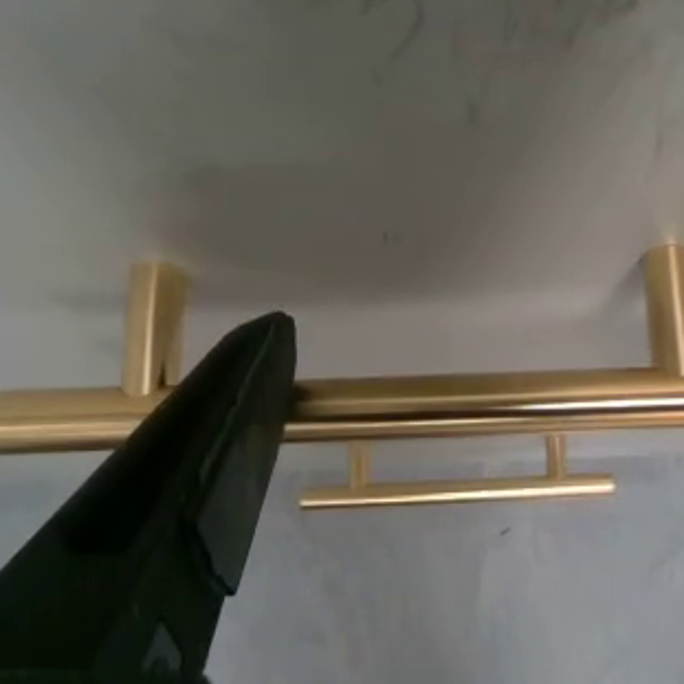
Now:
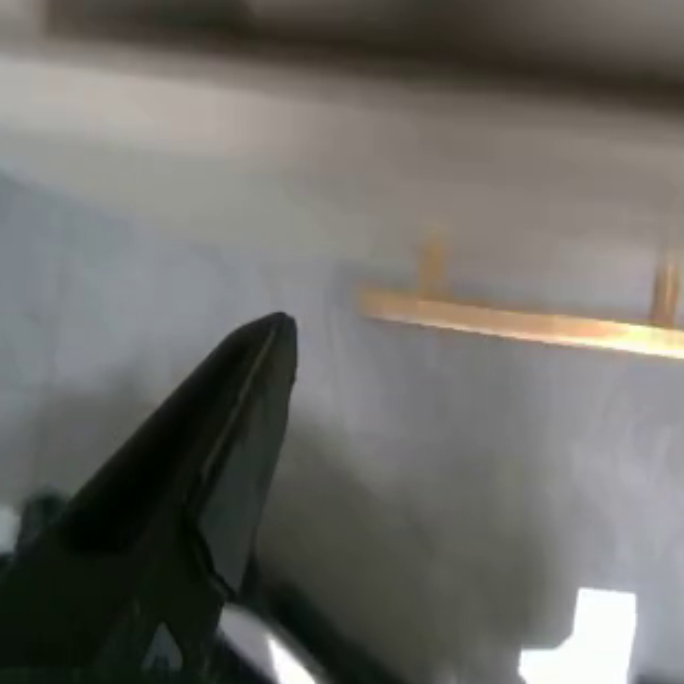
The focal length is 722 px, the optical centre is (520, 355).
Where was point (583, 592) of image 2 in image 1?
out of view
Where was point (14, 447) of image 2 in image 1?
out of view
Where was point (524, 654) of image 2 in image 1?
out of view
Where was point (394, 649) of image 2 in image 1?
out of view
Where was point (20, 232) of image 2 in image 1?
out of view
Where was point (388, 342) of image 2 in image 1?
out of view
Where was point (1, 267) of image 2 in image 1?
out of view
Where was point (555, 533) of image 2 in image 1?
out of view
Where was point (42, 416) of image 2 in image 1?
out of view
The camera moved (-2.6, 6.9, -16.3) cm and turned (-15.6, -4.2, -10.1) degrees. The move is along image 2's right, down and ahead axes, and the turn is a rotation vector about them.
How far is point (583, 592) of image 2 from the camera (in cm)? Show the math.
Same point in image 1: out of view, so can't triangulate
Depth by eye ≈ 69.5 cm
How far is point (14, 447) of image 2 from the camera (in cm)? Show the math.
Same point in image 1: out of view, so can't triangulate
Depth by eye ≈ 71.8 cm
